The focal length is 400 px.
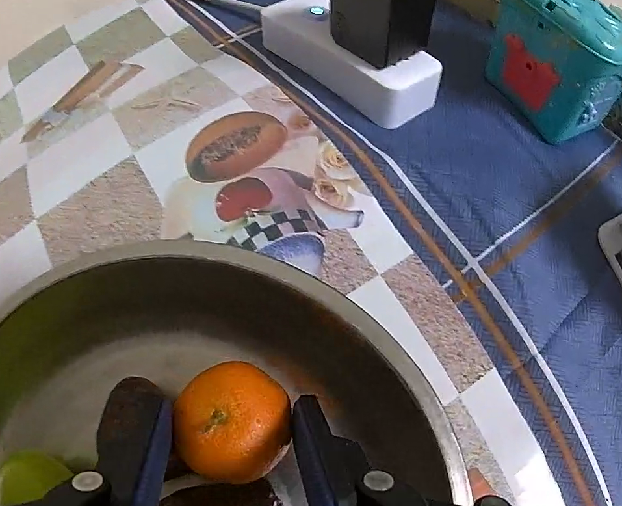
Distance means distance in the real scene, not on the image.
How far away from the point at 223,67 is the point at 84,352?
186 millimetres

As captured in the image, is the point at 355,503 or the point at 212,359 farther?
the point at 212,359

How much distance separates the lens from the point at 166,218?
0.590 ft

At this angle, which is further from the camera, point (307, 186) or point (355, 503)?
point (307, 186)

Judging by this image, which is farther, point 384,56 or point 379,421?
point 384,56

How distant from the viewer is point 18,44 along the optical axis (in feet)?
0.91

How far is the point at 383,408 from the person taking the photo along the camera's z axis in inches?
5.08

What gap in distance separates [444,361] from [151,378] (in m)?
0.12

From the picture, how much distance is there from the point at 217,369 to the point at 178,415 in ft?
0.06

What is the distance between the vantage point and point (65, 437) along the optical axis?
0.14 meters

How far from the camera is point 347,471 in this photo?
0.261 ft

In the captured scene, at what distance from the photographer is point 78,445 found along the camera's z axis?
0.14 metres

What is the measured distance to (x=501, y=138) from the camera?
0.675 ft

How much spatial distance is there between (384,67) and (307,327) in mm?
140

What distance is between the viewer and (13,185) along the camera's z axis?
198 mm

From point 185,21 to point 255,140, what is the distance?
16.8 cm

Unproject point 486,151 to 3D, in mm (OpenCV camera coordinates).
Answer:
(98, -57, 200)

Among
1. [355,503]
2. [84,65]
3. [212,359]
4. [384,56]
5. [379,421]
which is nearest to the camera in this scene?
[355,503]

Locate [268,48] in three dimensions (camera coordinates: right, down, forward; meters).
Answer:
(-0.022, -0.140, 0.246)

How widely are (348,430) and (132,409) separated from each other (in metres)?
0.08

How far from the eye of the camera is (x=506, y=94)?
0.22m

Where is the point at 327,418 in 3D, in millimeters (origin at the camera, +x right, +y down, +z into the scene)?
(8, 62, 142)

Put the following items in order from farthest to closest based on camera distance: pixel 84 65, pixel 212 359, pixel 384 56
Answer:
pixel 84 65 → pixel 384 56 → pixel 212 359
